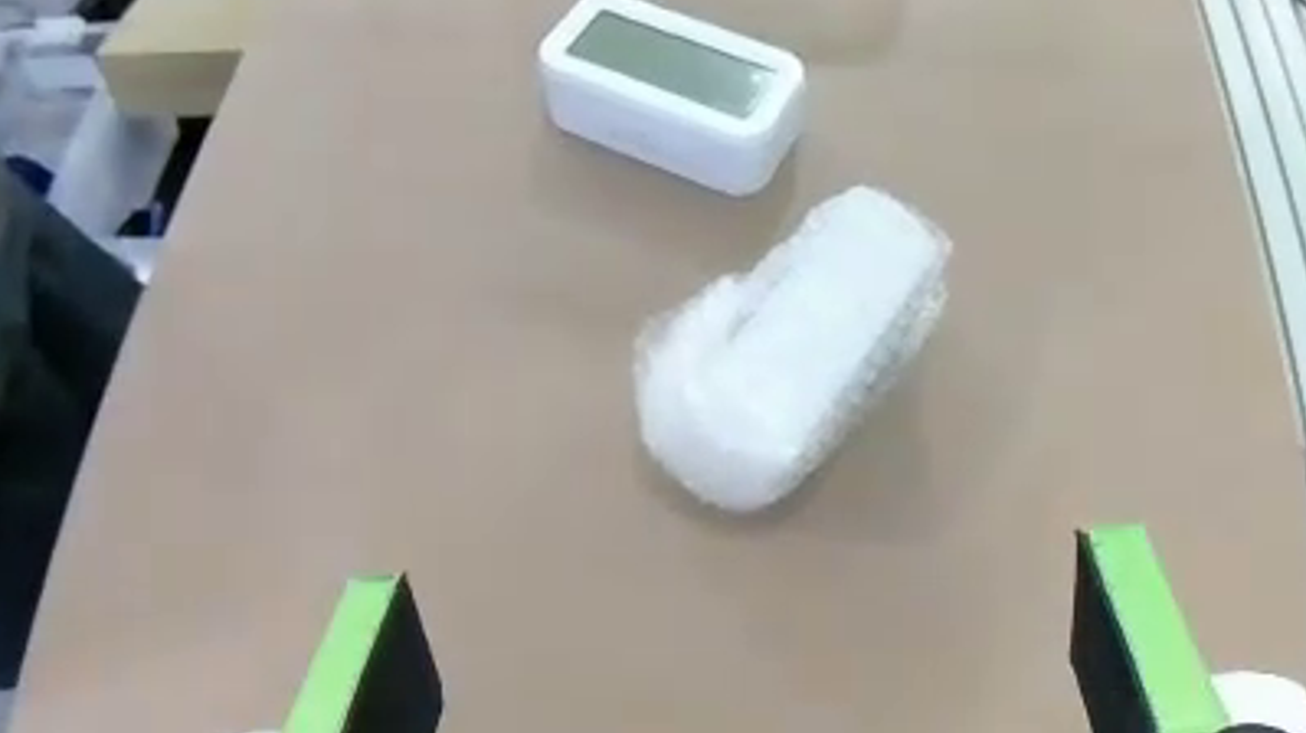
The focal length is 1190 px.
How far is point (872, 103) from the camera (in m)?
0.665
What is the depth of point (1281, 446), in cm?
54.0
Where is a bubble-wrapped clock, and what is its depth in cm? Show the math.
Pixel: (793, 345)
Opposite edges: (662, 469), (919, 212)
Size in the image = √((919 - 662)² + (469 - 212)²) = 363 px
Physical size ≈ 16.0 cm
Depth = focal length · physical size / size in the image = 1190 · 16.0 / 363 = 52.5 cm
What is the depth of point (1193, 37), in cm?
70.6
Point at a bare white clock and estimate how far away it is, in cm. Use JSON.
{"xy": [672, 86], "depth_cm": 60.8}
